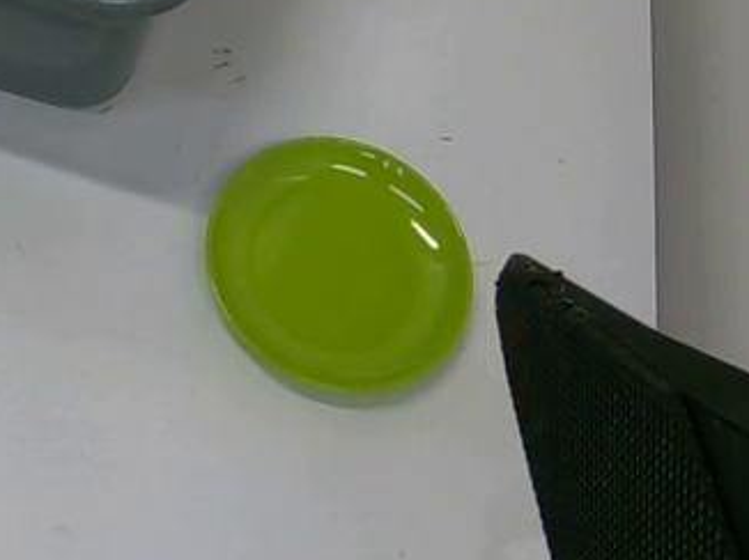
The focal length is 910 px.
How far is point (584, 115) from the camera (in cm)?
59.1
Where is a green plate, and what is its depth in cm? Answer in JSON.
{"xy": [334, 253], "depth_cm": 49.5}
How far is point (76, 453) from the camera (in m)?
0.421
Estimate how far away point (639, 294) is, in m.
0.532
